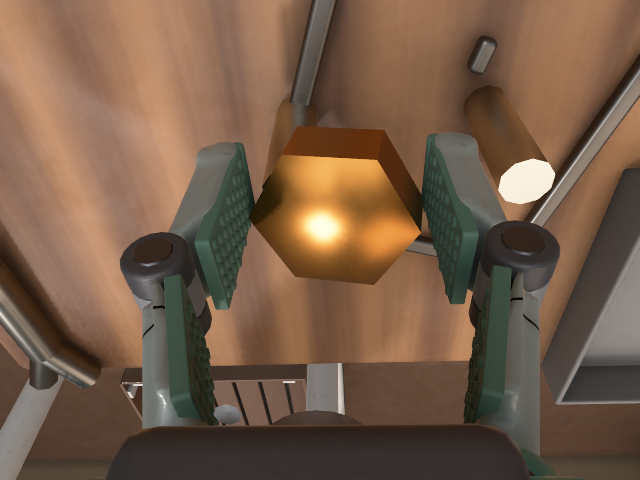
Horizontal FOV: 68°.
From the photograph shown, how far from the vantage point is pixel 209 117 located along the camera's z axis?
182mm

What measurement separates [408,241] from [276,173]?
0.042 meters

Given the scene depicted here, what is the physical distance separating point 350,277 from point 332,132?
0.044m

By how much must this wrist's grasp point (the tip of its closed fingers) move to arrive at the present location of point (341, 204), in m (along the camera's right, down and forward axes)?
(0.001, 0.003, -0.008)

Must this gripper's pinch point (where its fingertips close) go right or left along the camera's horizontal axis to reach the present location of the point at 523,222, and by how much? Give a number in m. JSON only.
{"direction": "right", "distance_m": 0.040}

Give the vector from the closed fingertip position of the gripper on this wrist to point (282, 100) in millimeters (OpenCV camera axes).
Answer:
(-19, -40, 41)

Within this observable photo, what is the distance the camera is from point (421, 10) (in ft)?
0.509

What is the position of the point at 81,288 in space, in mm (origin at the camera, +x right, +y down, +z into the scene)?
(-124, 25, 247)

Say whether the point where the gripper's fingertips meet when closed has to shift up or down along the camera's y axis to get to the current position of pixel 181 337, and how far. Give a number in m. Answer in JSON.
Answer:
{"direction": "down", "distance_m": 0.030}

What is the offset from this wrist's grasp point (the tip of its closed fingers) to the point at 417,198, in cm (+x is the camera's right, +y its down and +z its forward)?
(2.5, 0.0, 0.8)

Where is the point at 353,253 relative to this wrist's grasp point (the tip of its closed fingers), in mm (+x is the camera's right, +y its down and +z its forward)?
(5, 16, 2)

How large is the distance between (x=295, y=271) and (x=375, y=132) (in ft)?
0.164

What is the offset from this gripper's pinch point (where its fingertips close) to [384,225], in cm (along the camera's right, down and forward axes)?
(1.3, 0.8, -0.5)

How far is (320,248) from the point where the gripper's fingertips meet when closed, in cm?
1.6

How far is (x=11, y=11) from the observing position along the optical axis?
15.8 cm

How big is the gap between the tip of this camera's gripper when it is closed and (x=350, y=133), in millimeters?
19

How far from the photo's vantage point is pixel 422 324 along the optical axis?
262mm

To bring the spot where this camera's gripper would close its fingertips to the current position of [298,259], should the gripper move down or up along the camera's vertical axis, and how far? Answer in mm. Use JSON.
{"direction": "down", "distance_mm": 18}

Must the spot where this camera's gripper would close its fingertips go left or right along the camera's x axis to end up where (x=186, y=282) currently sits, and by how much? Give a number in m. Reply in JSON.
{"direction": "left", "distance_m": 0.034}

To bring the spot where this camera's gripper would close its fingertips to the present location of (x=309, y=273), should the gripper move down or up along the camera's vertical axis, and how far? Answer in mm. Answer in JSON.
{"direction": "down", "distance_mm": 23}
